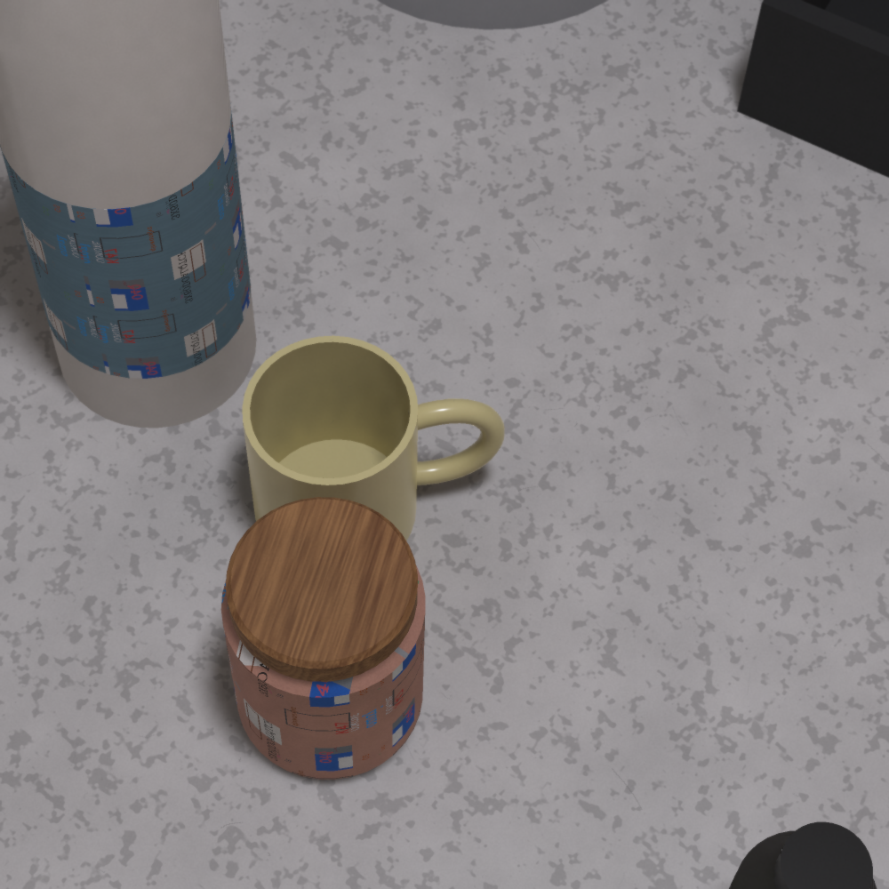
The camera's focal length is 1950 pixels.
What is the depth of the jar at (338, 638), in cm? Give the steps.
Real size: about 7.1 cm
Endpoints: (225, 638), (423, 638)
Size in pixels = 423 - 225 = 198 px
Distance = focal length * real size / size in pixels = 1950 * 7.1 / 198 = 69.9 cm
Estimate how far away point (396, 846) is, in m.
0.756
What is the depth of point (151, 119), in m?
0.682
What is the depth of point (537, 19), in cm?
97.0
